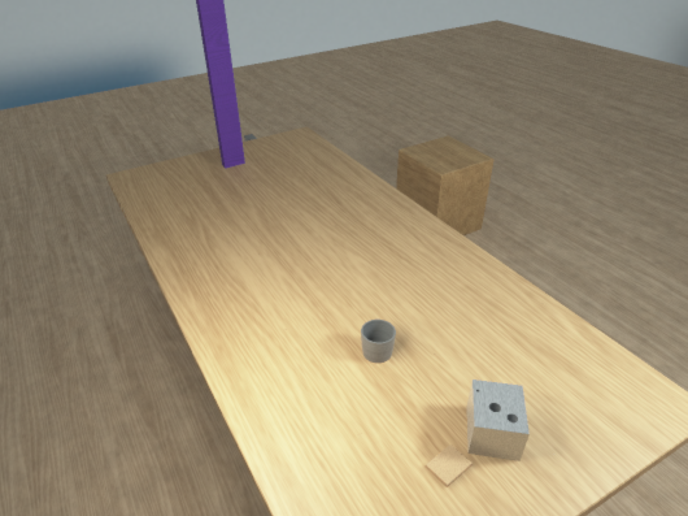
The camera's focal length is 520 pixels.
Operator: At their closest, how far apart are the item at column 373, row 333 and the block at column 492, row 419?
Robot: 0.180 m
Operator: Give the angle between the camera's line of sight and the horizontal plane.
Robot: 36°
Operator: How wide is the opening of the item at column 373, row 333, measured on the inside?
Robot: 0.066 m
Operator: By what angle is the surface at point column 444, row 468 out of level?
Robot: 0°
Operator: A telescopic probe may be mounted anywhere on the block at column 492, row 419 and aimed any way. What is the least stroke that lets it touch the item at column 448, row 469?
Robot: 0.014 m
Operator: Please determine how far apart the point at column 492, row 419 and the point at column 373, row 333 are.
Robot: 0.324 m
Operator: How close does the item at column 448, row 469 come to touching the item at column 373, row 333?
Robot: 0.224 m
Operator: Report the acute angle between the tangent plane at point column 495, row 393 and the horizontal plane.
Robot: 0°
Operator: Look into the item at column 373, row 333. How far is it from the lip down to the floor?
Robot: 0.054 m
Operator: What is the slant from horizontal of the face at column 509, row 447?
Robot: 90°
